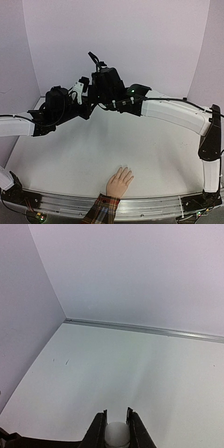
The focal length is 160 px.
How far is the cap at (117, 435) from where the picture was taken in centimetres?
7.7
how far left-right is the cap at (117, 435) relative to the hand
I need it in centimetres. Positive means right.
-0.3
